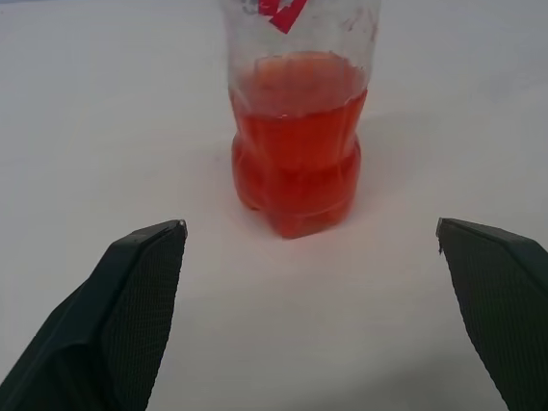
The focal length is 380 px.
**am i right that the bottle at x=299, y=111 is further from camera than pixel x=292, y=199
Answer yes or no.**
no

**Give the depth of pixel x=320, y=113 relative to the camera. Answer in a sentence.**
The distance between the camera and pixel x=320, y=113 comes out to 139 mm.

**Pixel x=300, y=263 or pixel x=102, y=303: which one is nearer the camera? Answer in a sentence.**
The nearer to the camera, of pixel x=300, y=263 and pixel x=102, y=303, is pixel x=102, y=303.

